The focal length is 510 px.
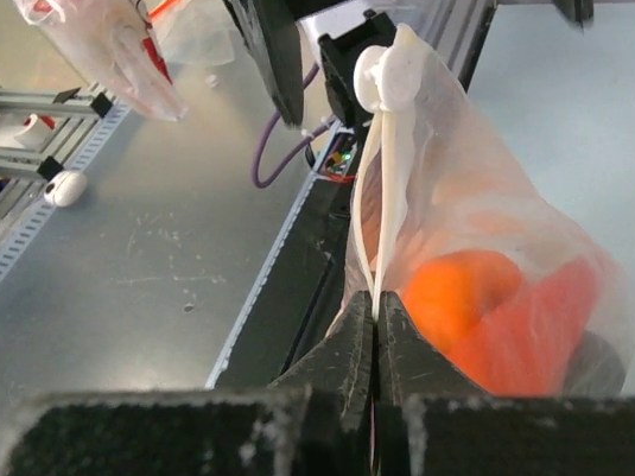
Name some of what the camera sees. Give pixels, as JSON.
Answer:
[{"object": "zipper", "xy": [386, 222]}]

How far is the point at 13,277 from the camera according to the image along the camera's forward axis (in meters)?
0.648

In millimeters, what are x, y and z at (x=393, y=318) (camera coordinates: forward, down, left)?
(115, 18, -17)

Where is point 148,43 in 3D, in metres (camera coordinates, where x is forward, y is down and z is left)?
(0.667, -0.243, 0.208)

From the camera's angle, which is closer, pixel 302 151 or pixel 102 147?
pixel 302 151

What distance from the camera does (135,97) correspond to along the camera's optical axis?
0.693 m

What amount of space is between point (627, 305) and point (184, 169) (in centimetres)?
50.9

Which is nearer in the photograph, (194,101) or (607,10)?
(607,10)

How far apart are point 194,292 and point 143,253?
9.6 centimetres

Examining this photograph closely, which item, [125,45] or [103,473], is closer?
[103,473]

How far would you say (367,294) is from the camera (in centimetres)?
13.6

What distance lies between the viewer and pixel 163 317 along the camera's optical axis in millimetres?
531

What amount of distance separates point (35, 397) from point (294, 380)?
539 mm

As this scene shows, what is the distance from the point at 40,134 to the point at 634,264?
79.5cm

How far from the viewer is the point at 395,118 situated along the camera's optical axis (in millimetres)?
121

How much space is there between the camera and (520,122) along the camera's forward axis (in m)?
0.518

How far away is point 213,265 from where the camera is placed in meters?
0.549

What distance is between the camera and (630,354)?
1.155ft
